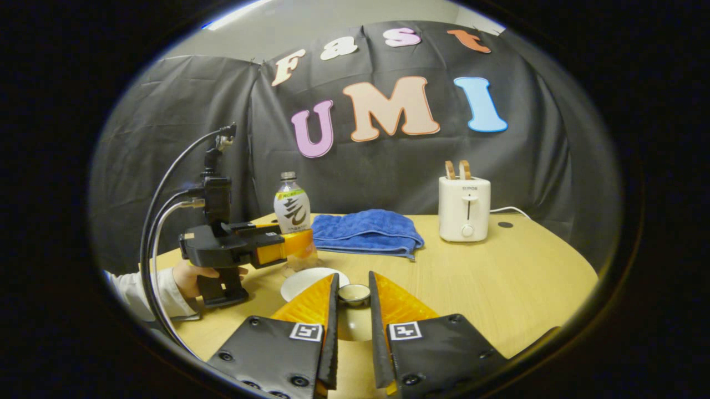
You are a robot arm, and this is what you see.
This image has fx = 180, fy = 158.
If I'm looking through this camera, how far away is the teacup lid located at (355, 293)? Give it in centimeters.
That's 11.5 cm.

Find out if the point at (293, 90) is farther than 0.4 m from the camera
Yes

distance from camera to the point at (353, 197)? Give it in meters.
Close to 0.807 m.

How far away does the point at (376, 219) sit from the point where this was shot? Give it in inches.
19.3 in or so.

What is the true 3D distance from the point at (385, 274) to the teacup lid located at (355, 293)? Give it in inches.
Close to 8.5 in.

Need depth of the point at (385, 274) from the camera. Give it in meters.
I'd estimate 0.309 m.

